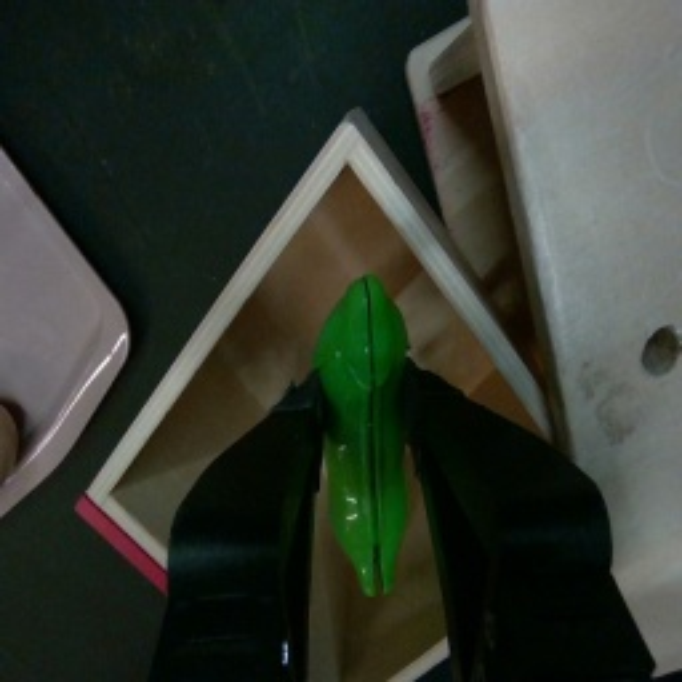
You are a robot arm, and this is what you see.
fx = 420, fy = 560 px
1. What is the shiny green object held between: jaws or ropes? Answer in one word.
Jaws
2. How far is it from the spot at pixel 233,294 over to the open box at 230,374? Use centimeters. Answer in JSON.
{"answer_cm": 10.4}
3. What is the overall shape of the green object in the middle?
Long with tapered ends
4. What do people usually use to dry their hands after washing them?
A towel
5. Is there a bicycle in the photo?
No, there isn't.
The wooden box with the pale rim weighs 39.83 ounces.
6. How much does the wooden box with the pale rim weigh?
The wooden box with the pale rim weighs 39.83 ounces.
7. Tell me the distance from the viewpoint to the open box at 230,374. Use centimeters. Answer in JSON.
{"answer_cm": 20.2}
